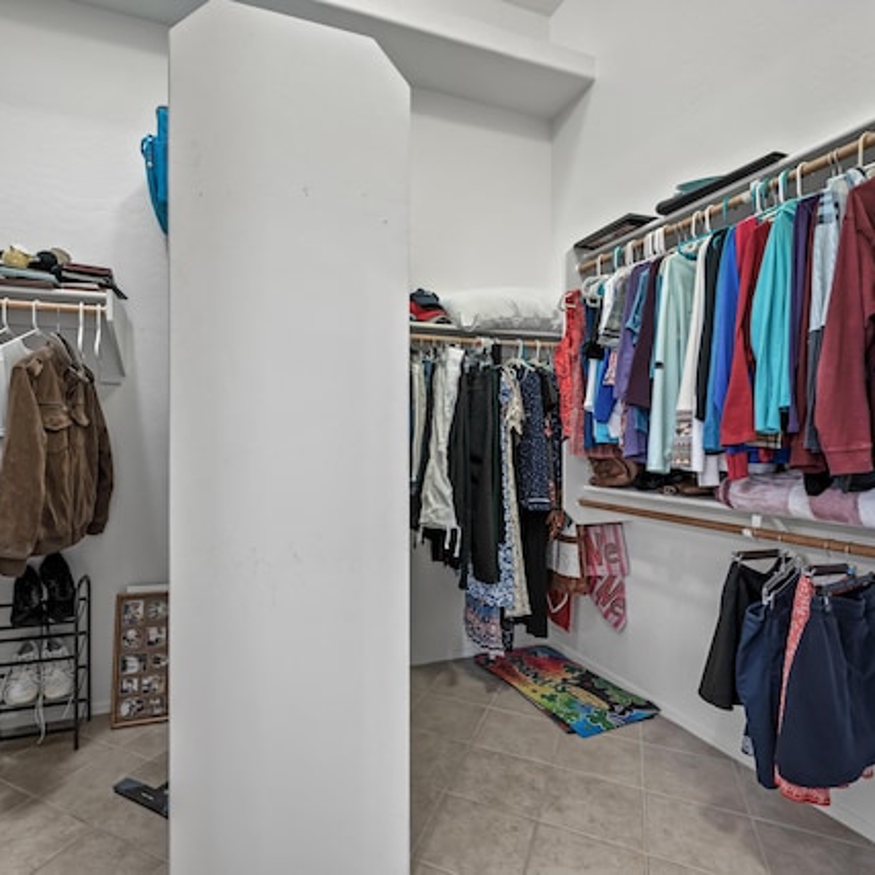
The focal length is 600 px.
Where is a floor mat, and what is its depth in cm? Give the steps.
Position in the image: (568, 691)
Endpoints: (480, 654), (654, 716)
Size in the image = √((654 − 480)² + (716 − 654)²) = 185 px
Actual size ≈ 72.0 cm
Distance from the camera = focal length × actual size ÷ size in the image = 600 × 72.0 ÷ 185 = 233.5 cm
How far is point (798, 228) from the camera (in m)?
1.402
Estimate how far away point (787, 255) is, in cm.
141.8
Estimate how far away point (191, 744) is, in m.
1.250
